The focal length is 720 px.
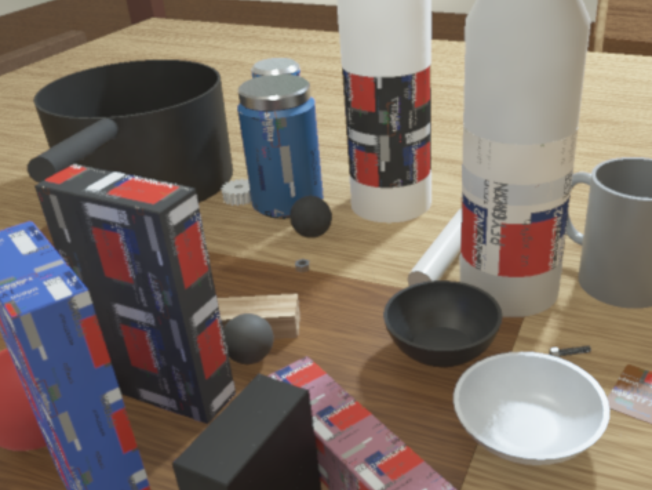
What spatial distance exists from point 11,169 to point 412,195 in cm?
52.5

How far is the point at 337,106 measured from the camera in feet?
3.483

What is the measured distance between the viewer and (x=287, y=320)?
0.584 m

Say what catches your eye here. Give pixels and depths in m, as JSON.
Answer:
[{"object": "box", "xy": [69, 384], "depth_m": 0.361}, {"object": "ball", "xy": [310, 217], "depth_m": 0.710}, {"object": "bowl", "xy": [443, 322], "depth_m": 0.583}]

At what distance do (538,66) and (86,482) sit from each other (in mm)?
379

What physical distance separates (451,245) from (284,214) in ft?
0.644

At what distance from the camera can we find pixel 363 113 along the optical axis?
0.701 metres

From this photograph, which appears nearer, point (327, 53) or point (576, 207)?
point (576, 207)

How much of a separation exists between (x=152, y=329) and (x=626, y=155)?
62.5 cm

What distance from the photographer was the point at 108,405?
37.9cm

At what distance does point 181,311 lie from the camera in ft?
1.523

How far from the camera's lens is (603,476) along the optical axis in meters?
0.444

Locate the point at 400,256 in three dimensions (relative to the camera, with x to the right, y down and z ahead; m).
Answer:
(0.072, 0.011, 0.694)

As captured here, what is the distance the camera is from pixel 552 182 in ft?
1.744

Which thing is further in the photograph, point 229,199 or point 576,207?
point 229,199

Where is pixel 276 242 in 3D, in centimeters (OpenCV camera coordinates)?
(-5.0, -0.3, 73.6)

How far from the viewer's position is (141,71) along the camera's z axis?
918mm
